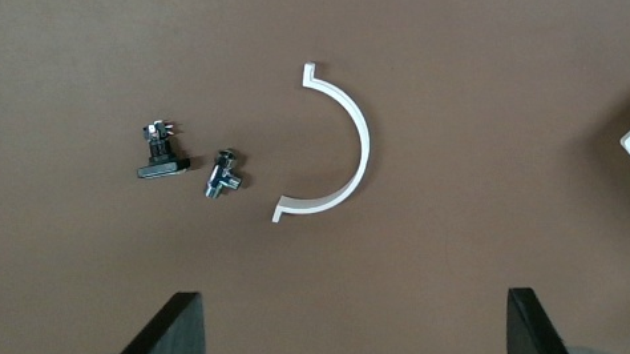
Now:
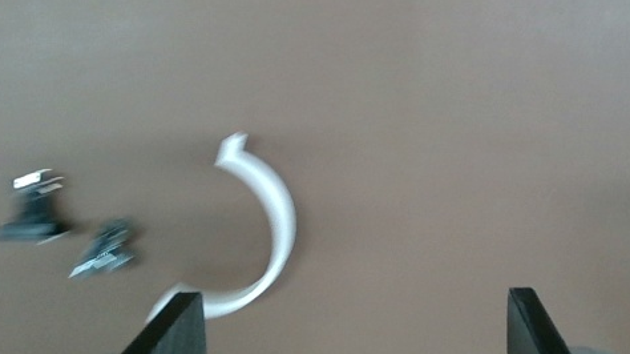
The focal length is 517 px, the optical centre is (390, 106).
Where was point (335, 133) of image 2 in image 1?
[391, 47]
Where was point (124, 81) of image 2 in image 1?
[209, 35]
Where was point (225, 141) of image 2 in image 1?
[300, 71]
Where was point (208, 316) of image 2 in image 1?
[313, 216]
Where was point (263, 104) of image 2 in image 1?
[327, 33]
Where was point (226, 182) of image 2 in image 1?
[308, 105]
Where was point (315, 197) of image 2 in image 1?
[384, 104]
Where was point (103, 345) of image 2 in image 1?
[234, 253]
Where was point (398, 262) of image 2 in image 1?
[462, 148]
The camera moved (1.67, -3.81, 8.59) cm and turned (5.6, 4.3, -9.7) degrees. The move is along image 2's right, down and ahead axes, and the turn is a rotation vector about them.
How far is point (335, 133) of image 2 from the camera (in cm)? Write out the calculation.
Same point in image 1: (391, 47)
Lens distortion: small
Without the rotation = (391, 47) rotated by (-5.6, -4.3, 9.7) degrees = (358, 95)
Disparity in y = 95 - 133 = -38 px
Pixels from centre = 95 - 106 = -11 px
Depth = (focal length * move down - pixels from centre * move ahead) / disparity = (517 * (-3.81) - (-11) * 8.59) / (-38) = (-1969.77 - (-94.49)) / (-38) = -1875.28 / (-38) = 49.3 cm
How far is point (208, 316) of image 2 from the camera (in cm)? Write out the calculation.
Same point in image 1: (313, 216)
Lens distortion: small
Without the rotation = (313, 216) rotated by (-5.6, -4.3, 9.7) degrees = (248, 253)
Disparity in y = 253 - 316 = -63 px
Pixels from centre = 253 - 106 = 147 px
Depth = (focal length * move down - pixels from centre * move ahead) / disparity = (517 * (-3.81) - 147 * 8.59) / (-63) = (-1969.77 - 1262.73) / (-63) = -3232.5 / (-63) = 51.3 cm
